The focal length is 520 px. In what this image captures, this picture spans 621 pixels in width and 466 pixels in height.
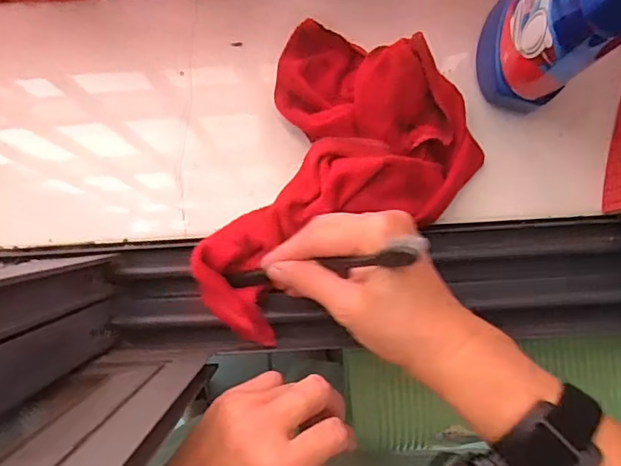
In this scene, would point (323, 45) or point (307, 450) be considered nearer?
point (307, 450)

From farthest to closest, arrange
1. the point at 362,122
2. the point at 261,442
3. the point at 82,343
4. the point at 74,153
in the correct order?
the point at 74,153, the point at 362,122, the point at 82,343, the point at 261,442

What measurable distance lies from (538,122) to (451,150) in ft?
0.238

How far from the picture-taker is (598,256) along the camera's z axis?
39.5 cm

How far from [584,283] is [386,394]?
0.594 ft

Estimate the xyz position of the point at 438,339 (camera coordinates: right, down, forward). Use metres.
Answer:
(0.067, 0.056, 0.274)

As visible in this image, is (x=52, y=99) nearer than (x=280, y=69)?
No

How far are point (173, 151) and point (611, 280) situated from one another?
656mm

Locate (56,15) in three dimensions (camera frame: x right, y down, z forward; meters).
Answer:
(-0.275, -0.235, 0.564)

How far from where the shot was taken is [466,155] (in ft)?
1.221

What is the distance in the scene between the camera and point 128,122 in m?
0.743

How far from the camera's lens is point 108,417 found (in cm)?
23.8

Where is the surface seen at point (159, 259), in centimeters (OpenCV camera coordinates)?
(-11.9, 2.1, 41.2)

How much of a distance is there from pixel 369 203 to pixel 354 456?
0.278m

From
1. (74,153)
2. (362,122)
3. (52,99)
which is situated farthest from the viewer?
(74,153)

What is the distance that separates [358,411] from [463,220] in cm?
18.2

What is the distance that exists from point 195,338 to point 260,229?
89mm

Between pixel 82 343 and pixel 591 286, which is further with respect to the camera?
pixel 591 286

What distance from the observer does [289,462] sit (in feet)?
0.874

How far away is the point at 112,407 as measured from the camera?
0.251 metres

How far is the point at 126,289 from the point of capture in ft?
1.298

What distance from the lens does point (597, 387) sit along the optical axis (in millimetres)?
433

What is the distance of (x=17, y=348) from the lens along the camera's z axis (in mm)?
251
